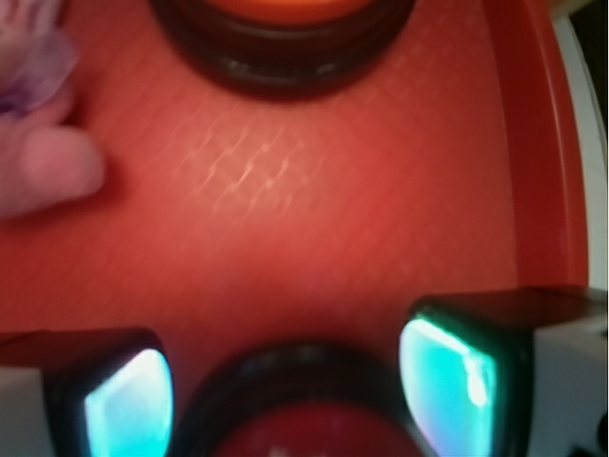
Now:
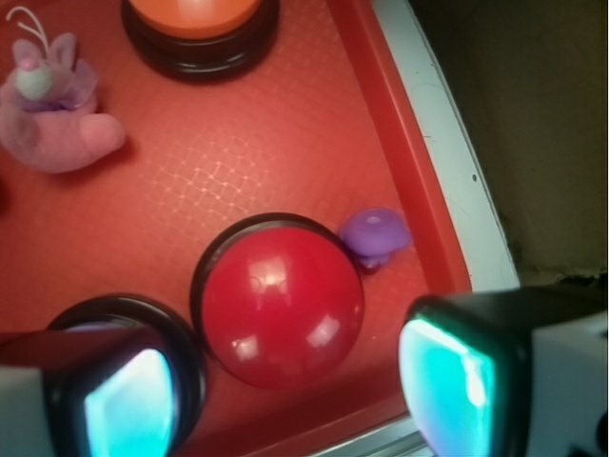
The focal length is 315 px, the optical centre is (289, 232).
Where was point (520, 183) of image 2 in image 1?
out of view
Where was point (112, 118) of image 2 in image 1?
[86, 141]
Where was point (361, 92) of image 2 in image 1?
[508, 163]
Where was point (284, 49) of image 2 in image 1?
[405, 62]
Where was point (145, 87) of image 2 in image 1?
[160, 83]
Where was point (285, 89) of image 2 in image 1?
[392, 132]
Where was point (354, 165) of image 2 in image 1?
[469, 281]
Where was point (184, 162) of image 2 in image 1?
[200, 227]
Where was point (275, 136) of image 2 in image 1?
[358, 211]
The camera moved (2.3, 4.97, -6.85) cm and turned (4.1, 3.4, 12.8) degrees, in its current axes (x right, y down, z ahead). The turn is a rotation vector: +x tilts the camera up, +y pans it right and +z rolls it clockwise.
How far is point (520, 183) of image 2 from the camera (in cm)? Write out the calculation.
Same point in image 1: out of view, so can't triangulate
Depth ≈ 18.6 cm
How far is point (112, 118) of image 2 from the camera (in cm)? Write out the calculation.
Same point in image 1: (86, 141)
Lens distortion: too large to triangulate
Depth ≈ 14.8 cm
